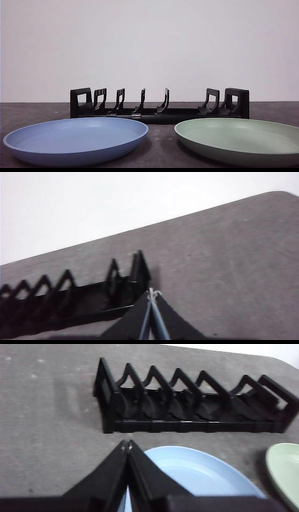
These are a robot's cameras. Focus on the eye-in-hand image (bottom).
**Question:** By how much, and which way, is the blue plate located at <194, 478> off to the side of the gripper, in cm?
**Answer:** Best guess: 9.5 cm to the right.

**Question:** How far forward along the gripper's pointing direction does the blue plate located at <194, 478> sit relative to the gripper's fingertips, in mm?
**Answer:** Close to 179 mm.

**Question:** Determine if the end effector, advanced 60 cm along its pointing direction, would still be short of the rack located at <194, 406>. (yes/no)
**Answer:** no

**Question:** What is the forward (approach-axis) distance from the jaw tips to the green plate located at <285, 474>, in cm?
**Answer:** That'd be 22.9 cm.

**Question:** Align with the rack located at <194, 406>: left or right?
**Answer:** Should be right.

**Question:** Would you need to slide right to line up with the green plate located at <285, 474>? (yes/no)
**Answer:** yes

